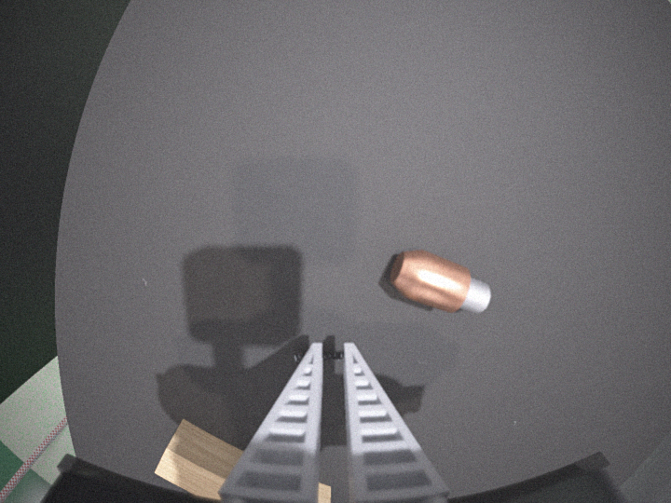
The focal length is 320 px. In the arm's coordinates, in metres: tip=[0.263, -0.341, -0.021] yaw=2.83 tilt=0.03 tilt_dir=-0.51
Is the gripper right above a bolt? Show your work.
Bolt: pixel (325, 356)
Where the gripper would land: (334, 328)
Gap right in the picture ≈ -0.004 m
Gap up in the picture ≈ -0.012 m
Picture right, in the arm's axes = (cos(yaw), sin(yaw)) = (cos(2.83), sin(2.83)) = (-0.952, 0.307)
Picture up, in the arm's axes = (-sin(yaw), cos(yaw)) = (-0.307, -0.952)
Move = gap right × picture right + gap up × picture up = -0.004 × (-0.952, 0.307) + (-0.012) × (-0.307, -0.952) = (0.007, 0.010) m
Target = tip + move = (0.263, -0.341) + (0.007, 0.010) = (0.270, -0.331) m
Distance to move = √(0.007² + 0.010²) = 0.012 m
Lined up (within 0.02 m)? 0.012 < 0.02, so yes
